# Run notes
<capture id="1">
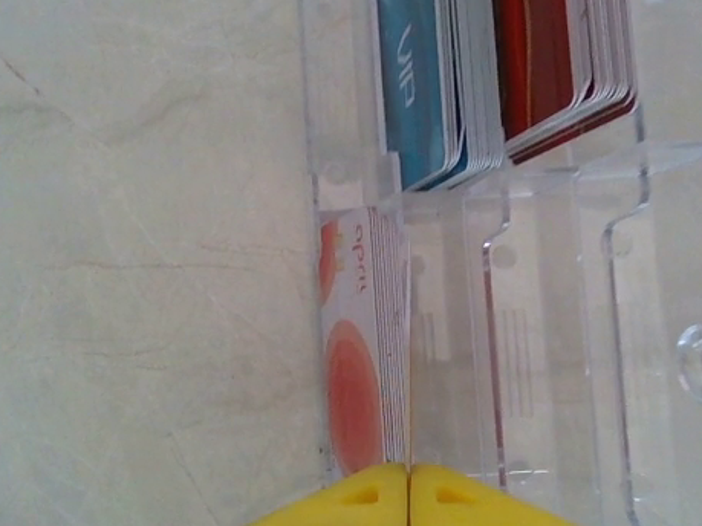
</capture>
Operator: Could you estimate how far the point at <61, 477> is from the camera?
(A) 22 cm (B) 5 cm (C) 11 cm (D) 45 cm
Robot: (A) 22 cm
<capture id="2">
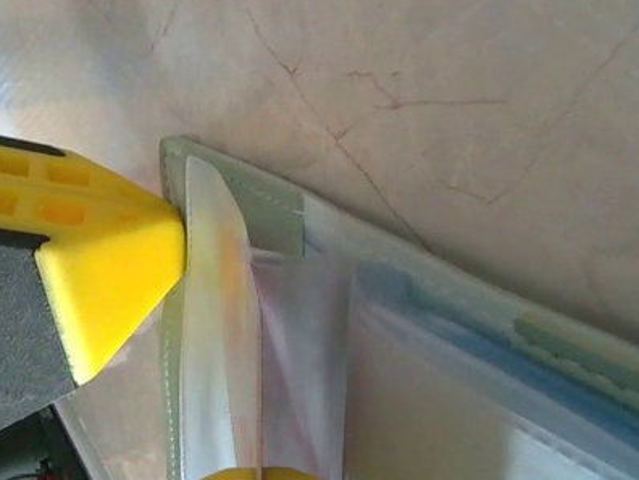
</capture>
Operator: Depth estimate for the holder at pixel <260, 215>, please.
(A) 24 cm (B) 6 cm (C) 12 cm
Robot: (C) 12 cm
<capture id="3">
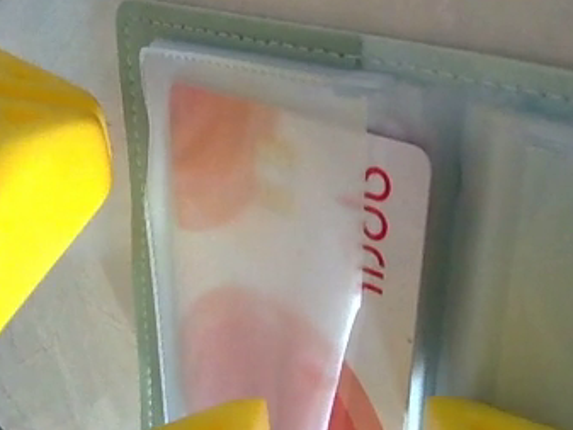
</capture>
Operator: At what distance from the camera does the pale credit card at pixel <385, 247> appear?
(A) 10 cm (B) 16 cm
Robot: (A) 10 cm
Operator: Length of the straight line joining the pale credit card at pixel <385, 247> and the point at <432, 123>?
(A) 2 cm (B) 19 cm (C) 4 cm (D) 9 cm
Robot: (A) 2 cm
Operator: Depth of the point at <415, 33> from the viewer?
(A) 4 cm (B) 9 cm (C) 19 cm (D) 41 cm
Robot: (B) 9 cm
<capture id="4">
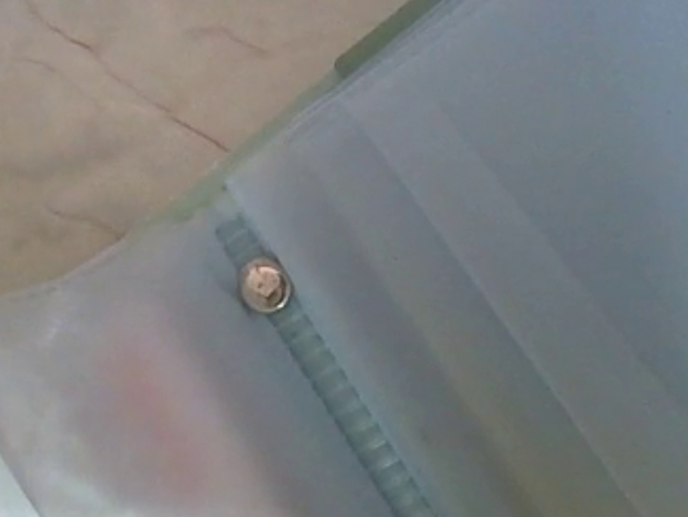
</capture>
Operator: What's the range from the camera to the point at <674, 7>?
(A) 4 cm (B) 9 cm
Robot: (B) 9 cm
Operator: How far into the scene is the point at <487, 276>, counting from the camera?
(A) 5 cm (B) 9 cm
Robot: (B) 9 cm
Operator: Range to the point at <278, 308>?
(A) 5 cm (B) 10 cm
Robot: (B) 10 cm
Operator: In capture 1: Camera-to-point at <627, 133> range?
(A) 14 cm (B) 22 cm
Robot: (B) 22 cm
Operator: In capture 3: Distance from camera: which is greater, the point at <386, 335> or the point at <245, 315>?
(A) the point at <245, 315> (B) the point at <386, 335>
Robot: (A) the point at <245, 315>
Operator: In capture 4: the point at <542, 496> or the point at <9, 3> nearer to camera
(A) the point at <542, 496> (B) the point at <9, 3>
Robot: (A) the point at <542, 496>
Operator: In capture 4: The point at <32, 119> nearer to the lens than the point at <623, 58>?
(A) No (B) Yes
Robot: (A) No
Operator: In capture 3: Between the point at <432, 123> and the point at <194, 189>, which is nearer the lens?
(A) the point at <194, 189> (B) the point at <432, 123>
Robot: (B) the point at <432, 123>
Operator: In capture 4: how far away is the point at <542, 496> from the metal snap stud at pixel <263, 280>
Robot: 4 cm.
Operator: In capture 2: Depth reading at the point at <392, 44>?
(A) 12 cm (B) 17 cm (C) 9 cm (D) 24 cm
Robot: (C) 9 cm
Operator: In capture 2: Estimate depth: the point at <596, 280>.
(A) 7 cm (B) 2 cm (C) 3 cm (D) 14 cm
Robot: (A) 7 cm
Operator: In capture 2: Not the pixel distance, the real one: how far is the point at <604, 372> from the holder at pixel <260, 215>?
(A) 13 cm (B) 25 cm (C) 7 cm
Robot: (C) 7 cm
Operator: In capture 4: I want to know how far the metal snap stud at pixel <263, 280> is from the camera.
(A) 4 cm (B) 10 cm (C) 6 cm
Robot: (B) 10 cm
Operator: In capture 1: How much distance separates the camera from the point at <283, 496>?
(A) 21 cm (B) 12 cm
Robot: (A) 21 cm
